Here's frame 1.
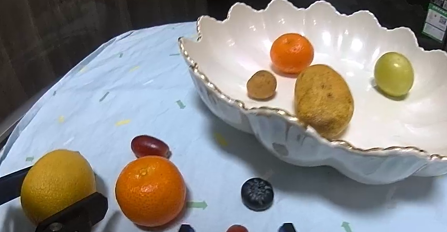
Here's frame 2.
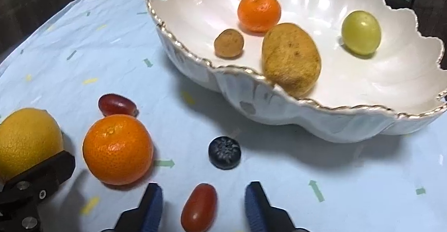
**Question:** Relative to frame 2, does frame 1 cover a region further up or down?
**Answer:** up

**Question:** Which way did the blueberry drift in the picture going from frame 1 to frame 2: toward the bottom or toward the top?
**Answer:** toward the top

